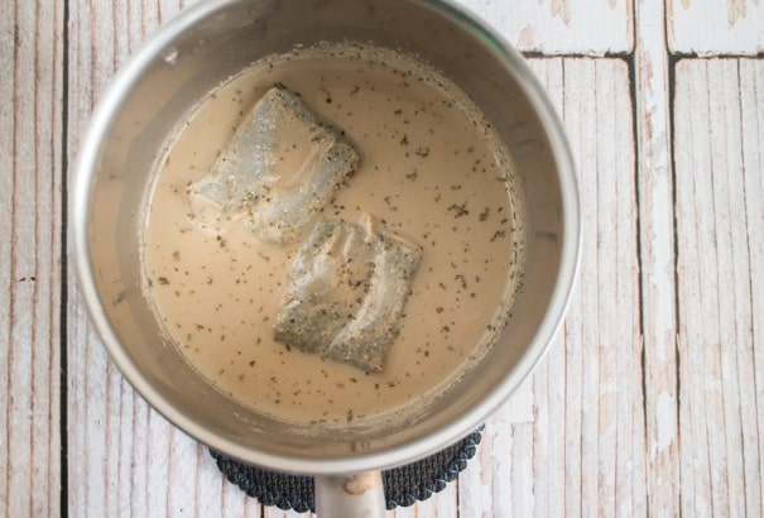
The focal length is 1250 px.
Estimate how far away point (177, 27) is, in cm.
48.5
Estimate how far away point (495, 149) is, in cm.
53.2
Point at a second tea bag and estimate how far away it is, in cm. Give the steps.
Location: (347, 293)
Edges: (316, 351), (379, 231)
Span in the image = √((379 − 316)² + (351 − 231)²) = 136 px
Actual span ≈ 5.7 cm
Depth = focal length × actual span ÷ span in the image = 1250 × 5.7 ÷ 136 = 52.4 cm
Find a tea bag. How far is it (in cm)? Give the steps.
Location: (274, 169)
Edges: (207, 224), (330, 125)
Span in the image = √((330 − 207)² + (224 − 125)²) = 158 px
Actual span ≈ 6.7 cm
Depth = focal length × actual span ÷ span in the image = 1250 × 6.7 ÷ 158 = 53.0 cm
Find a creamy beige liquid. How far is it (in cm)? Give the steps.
Location: (390, 183)
Edges: (186, 354), (489, 130)
Span in the image = √((489 − 186)² + (354 − 130)²) = 377 px
Actual span ≈ 16.0 cm
Depth = focal length × actual span ÷ span in the image = 1250 × 16.0 ÷ 377 = 53.1 cm
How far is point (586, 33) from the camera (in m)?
0.59
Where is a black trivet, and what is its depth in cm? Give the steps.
Location: (394, 478)
Edges: (230, 480), (465, 465)
Span in the image = √((465 − 230)² + (480 − 465)²) = 235 px
Actual span ≈ 10.5 cm
Depth = focal length × actual span ÷ span in the image = 1250 × 10.5 ÷ 235 = 55.9 cm
